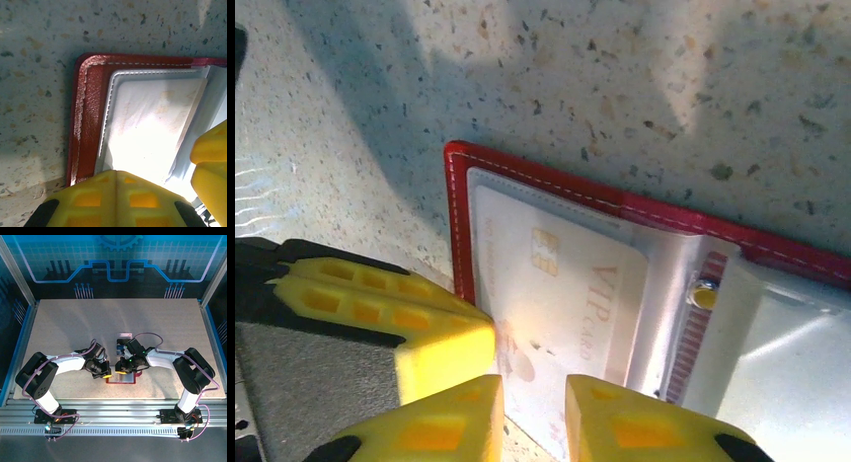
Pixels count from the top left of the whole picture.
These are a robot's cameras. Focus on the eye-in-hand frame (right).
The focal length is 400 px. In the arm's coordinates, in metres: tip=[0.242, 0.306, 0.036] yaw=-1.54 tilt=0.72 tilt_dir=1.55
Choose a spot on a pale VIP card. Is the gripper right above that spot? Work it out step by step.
Pale VIP card: pixel (558, 295)
Spot straight below the gripper: (584, 351)
Offset right in the picture ≈ -0.009 m
Offset up in the picture ≈ 0.014 m
Picture right, in the arm's axes = (cos(yaw), sin(yaw)) = (cos(-1.54), sin(-1.54)) = (0.031, -1.000)
Picture up, in the arm's axes = (-sin(yaw), cos(yaw)) = (1.000, 0.031)
Move = offset right × picture right + offset up × picture up = -0.009 × (0.031, -1.000) + 0.014 × (1.000, 0.031) = (0.014, 0.009) m
New position = tip + move = (0.242, 0.306) + (0.014, 0.009) = (0.256, 0.315) m
Distance to move = √(0.014² + 0.009²) = 0.017 m
Lined up (within 0.02 m)? 0.017 < 0.02, so yes
